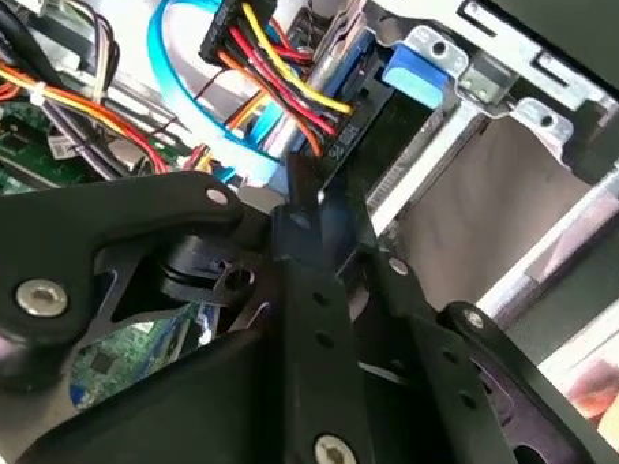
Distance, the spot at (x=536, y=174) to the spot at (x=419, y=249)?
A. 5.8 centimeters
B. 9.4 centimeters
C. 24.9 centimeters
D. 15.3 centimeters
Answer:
B
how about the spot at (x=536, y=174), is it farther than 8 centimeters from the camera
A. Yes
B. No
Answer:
A
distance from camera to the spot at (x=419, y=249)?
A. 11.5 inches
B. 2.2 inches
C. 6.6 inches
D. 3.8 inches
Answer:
A
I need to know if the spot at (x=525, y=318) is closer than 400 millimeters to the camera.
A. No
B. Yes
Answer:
B
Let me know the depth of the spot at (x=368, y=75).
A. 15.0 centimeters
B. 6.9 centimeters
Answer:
A
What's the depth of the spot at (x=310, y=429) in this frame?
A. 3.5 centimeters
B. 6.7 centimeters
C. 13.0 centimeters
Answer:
B
